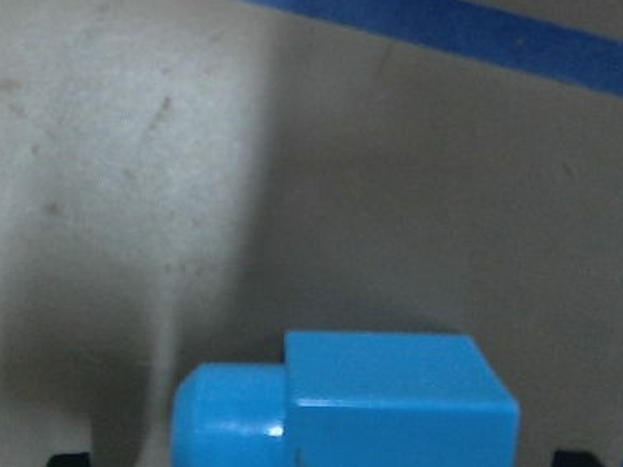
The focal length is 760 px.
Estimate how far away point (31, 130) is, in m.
0.144
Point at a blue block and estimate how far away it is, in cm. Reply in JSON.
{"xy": [374, 443], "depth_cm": 12.5}
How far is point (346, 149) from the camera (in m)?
0.146
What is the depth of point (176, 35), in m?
0.141
